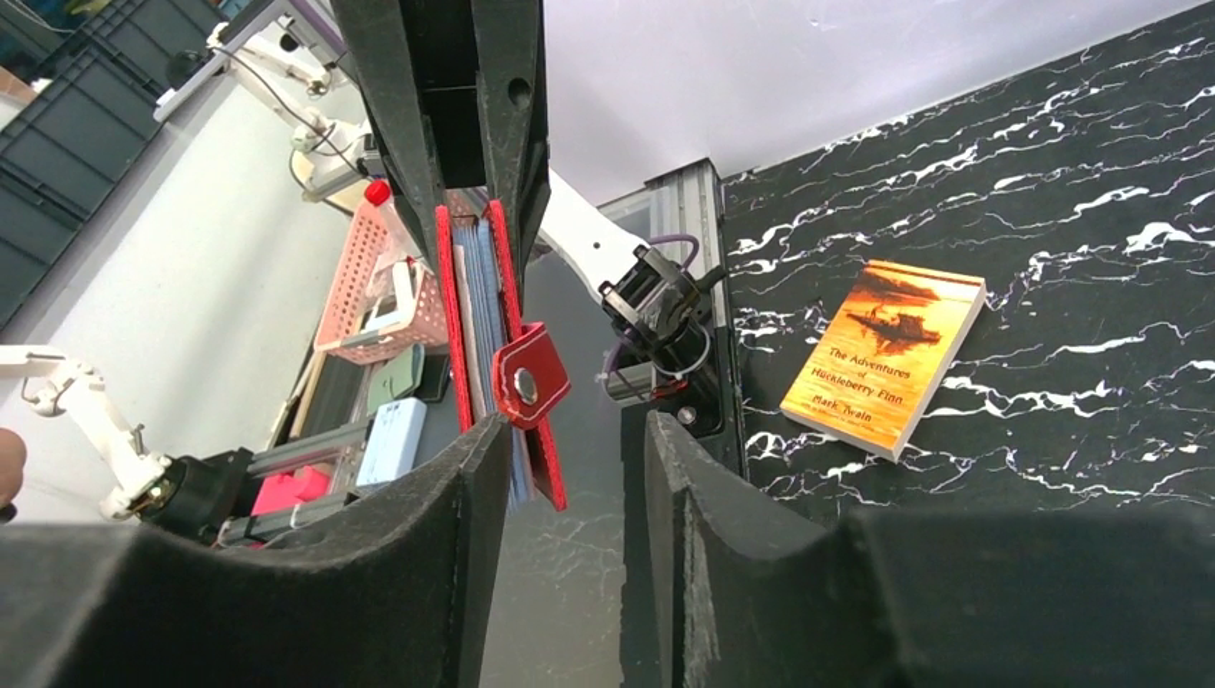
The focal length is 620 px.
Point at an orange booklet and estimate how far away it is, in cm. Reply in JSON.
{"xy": [871, 376], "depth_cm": 53.2}
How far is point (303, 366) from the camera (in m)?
2.553
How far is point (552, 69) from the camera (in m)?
0.741
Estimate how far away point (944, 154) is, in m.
0.650
